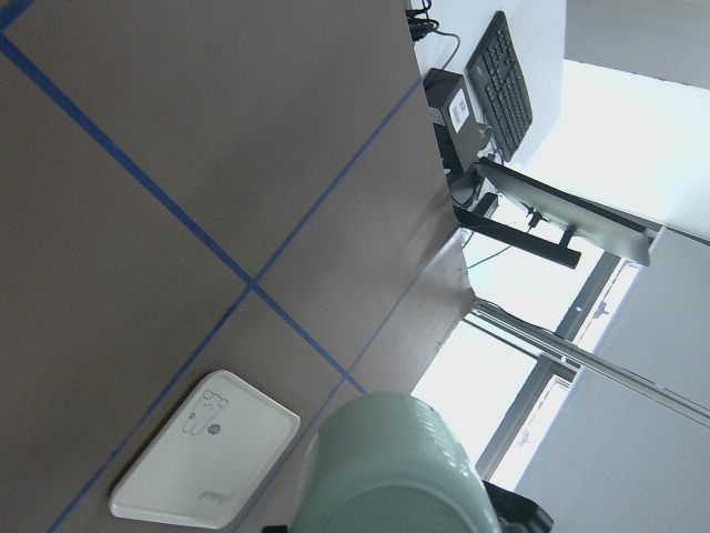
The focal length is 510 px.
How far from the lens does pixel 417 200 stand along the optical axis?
0.959 metres

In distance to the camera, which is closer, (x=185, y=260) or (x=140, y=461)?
(x=185, y=260)

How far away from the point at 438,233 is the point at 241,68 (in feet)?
2.048

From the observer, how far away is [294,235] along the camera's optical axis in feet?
2.379

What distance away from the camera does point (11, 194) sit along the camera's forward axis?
42.7 cm

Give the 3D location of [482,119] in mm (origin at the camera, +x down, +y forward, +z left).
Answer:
(-358, 1234, -304)

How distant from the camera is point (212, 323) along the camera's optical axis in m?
0.685

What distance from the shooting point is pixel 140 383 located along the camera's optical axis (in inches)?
25.26

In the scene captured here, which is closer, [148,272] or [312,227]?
[148,272]

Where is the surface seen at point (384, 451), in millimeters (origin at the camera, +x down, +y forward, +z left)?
(90, 253, -14)

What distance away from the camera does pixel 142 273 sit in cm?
56.9

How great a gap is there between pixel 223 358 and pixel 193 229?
0.737 feet

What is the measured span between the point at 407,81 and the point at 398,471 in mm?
661

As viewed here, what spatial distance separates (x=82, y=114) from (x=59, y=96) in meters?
0.024

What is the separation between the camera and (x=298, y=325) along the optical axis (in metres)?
0.830

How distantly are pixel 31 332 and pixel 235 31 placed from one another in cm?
36.1

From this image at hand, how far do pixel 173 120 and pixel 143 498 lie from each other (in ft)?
1.691

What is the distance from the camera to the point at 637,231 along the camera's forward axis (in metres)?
0.921

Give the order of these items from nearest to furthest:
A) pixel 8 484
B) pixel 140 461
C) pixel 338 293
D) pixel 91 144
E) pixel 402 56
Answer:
pixel 91 144, pixel 8 484, pixel 140 461, pixel 402 56, pixel 338 293

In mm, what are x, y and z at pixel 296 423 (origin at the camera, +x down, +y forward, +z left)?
(273, 910, 103)

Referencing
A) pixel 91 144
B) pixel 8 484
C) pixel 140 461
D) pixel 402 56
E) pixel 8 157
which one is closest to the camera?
pixel 8 157

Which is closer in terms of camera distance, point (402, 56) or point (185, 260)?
point (185, 260)

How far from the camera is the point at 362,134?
0.748 metres
